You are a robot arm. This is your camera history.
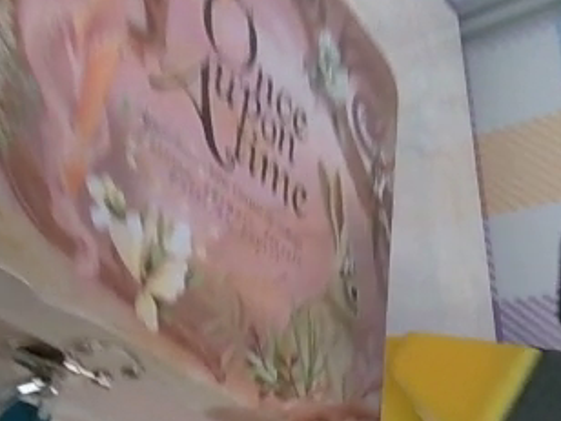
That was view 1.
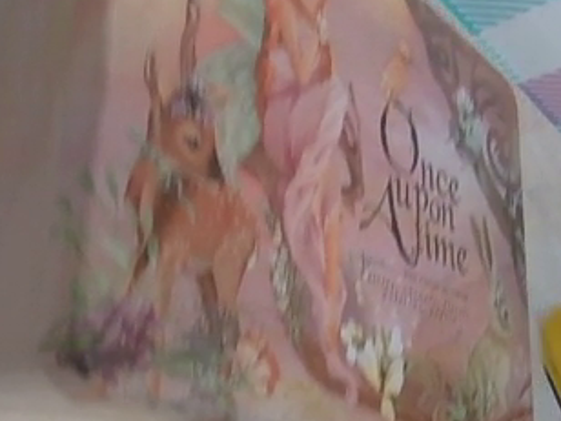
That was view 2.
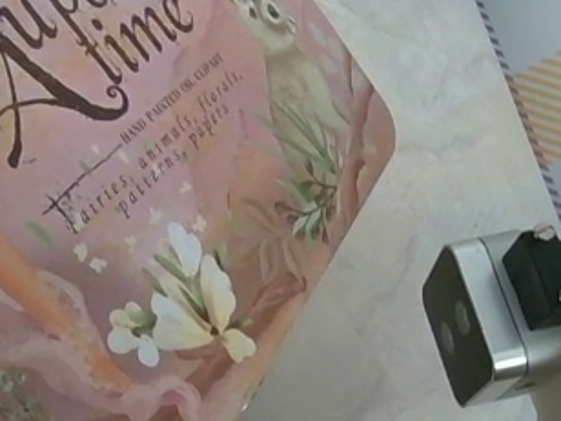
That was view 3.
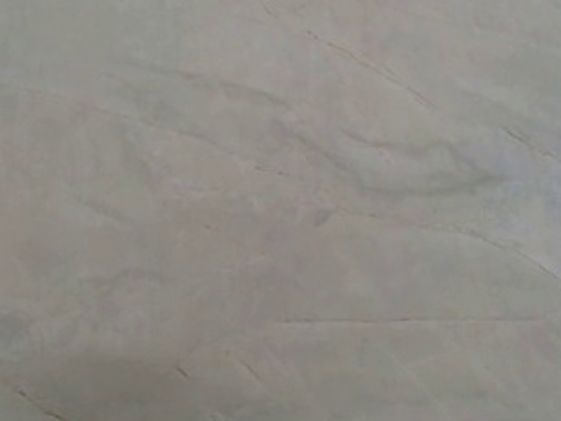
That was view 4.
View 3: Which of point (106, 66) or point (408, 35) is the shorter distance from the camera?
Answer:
Point (106, 66).
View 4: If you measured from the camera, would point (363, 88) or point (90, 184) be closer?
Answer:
Point (90, 184).
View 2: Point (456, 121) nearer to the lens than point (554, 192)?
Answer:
Yes.
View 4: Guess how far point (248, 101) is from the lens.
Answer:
Around 325 mm.
